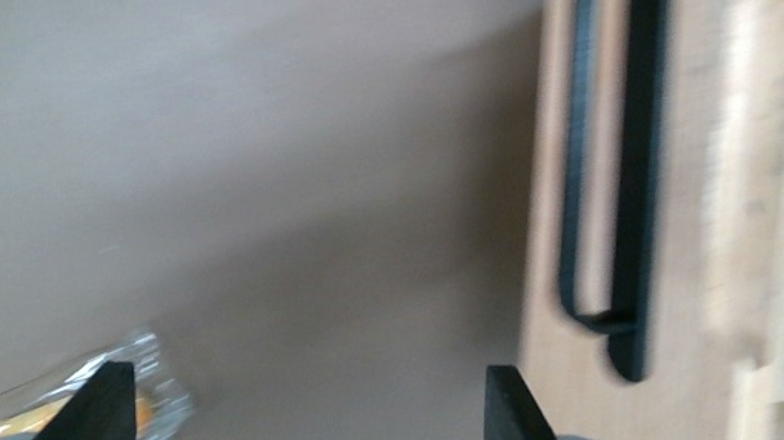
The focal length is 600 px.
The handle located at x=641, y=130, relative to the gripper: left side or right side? Right
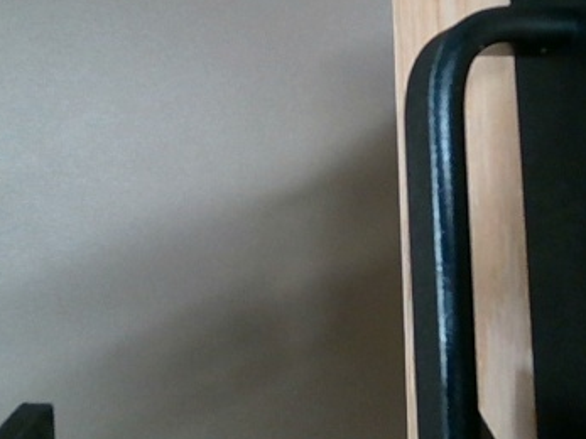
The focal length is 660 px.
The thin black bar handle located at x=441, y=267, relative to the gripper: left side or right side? Right
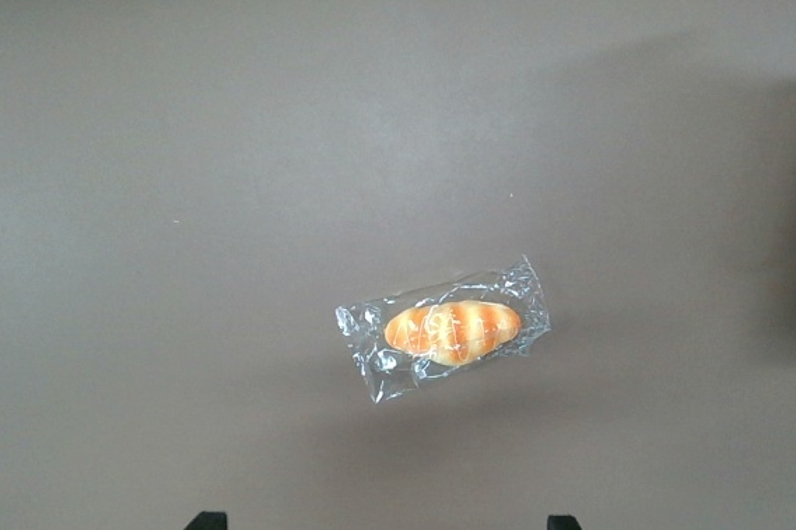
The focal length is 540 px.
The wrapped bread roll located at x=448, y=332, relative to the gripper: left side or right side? Right
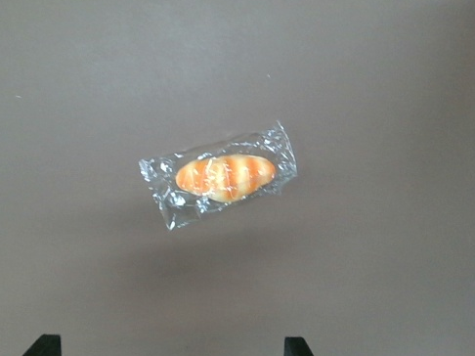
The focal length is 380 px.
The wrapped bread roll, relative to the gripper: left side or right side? Right
